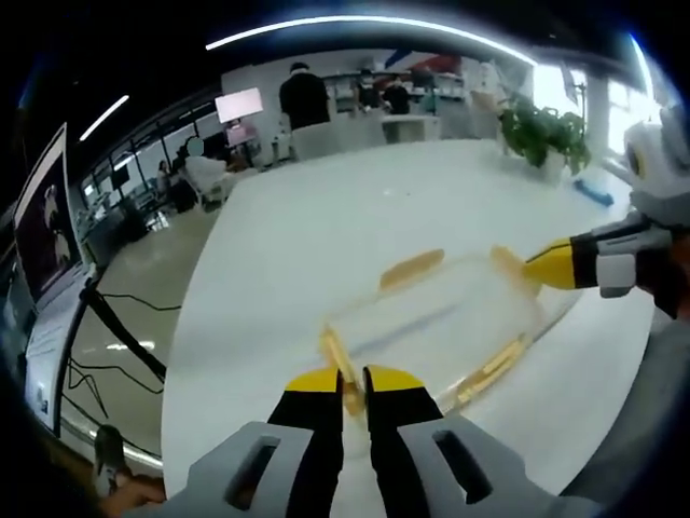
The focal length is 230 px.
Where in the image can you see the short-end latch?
(335, 356)

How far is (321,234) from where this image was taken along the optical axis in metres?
0.417

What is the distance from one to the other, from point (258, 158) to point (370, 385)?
14.597ft

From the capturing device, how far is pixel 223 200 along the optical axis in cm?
187.5

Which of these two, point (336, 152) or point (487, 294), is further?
point (336, 152)

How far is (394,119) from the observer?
2765mm

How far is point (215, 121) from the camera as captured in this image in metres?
3.567

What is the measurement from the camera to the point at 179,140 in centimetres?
340.7

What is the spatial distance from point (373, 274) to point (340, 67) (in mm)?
5093

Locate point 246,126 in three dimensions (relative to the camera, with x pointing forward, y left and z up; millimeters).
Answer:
(2260, 1295, 1639)

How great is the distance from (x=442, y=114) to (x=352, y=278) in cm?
336.3

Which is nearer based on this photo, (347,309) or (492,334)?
(492,334)

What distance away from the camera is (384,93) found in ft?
10.848

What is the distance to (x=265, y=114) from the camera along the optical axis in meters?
3.557

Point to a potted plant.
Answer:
(548, 135)

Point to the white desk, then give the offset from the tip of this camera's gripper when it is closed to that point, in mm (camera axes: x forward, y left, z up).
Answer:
(356, 205), offset (371, -14, 170)

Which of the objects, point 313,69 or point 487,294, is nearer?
point 487,294

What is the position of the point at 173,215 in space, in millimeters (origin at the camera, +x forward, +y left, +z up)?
(3310, 3386, 843)

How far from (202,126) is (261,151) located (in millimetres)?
1682

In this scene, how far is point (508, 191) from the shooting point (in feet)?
1.575
